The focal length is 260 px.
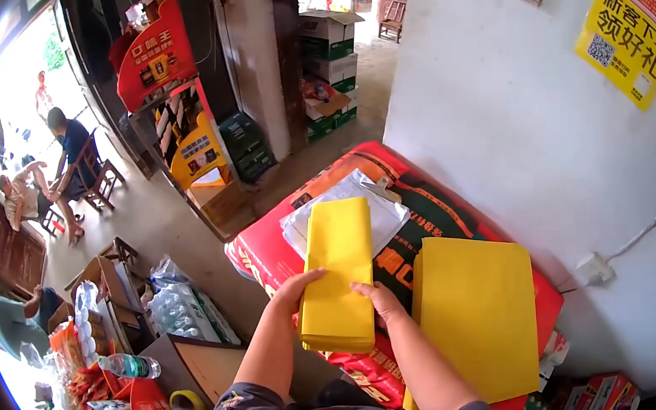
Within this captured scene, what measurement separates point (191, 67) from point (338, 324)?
0.990m

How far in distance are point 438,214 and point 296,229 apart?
410mm

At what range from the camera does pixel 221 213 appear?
162.8 cm

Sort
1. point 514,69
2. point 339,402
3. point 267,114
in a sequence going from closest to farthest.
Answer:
point 514,69
point 339,402
point 267,114

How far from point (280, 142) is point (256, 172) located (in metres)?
0.279

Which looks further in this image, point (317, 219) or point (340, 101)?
point (340, 101)

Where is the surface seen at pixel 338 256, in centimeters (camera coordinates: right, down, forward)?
(2.3, 11.4, 56.4)

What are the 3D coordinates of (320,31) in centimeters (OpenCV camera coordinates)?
(-8.1, -109.6, 138.4)

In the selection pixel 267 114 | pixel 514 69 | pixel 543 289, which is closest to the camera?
pixel 514 69

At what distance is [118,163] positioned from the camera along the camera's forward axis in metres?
1.726

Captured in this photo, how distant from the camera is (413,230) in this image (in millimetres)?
693

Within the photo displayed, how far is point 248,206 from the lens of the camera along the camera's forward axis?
1.518 meters

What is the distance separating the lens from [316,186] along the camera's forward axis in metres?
0.794

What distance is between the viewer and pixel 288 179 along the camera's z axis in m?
1.751

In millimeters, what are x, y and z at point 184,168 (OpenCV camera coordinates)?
(-670, -164, 1060)

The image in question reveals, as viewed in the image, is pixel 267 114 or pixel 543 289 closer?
pixel 543 289

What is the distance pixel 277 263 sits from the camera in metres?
0.678

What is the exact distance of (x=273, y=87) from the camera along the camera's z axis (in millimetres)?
1404

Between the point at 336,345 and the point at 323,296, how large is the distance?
0.104m

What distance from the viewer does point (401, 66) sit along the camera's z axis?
0.605 metres

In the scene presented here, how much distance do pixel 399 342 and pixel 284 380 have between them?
0.228m

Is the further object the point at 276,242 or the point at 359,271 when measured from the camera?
the point at 276,242

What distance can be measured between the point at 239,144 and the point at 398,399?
1.737 metres
